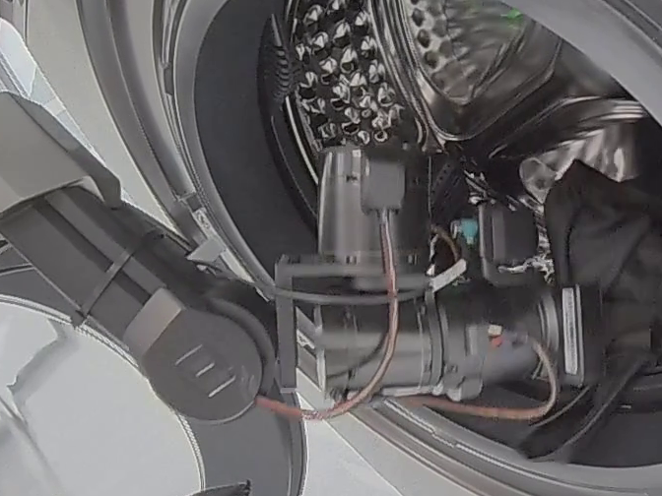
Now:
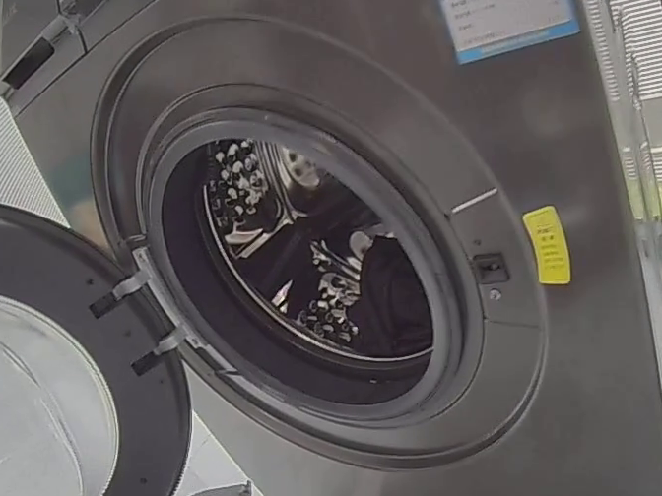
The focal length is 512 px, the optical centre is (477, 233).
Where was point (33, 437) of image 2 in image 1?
[83, 481]
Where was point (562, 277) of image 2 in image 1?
out of view
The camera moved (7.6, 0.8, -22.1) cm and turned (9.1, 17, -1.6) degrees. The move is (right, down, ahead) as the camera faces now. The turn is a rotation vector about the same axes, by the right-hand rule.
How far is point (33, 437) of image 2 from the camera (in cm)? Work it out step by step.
Match in image 1: (83, 481)
Lens distortion: too large to triangulate
Depth ≈ 38.7 cm
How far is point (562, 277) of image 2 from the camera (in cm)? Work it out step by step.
Match in image 1: out of view, so can't triangulate
Depth ≈ 32.3 cm
